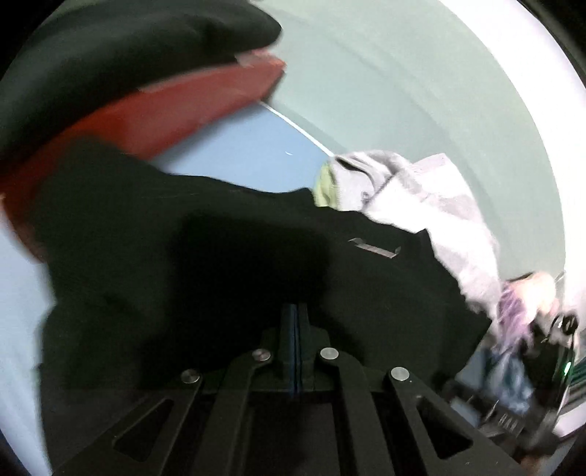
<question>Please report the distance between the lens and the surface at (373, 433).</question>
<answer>4.0 centimetres</answer>
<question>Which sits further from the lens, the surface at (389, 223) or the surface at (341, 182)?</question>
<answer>The surface at (341, 182)</answer>
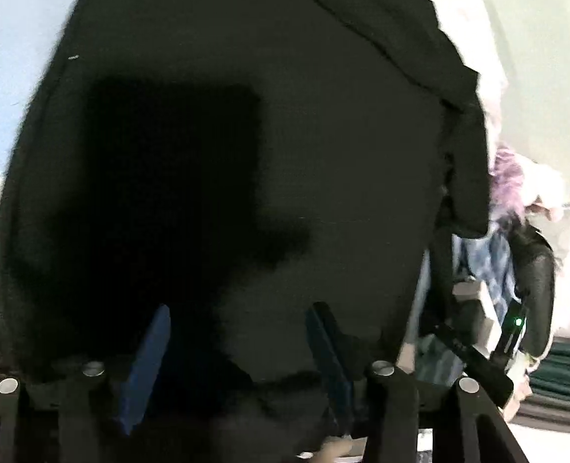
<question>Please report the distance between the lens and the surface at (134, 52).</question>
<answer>11.2 centimetres</answer>
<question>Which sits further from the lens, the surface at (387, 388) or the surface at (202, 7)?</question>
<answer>The surface at (202, 7)</answer>
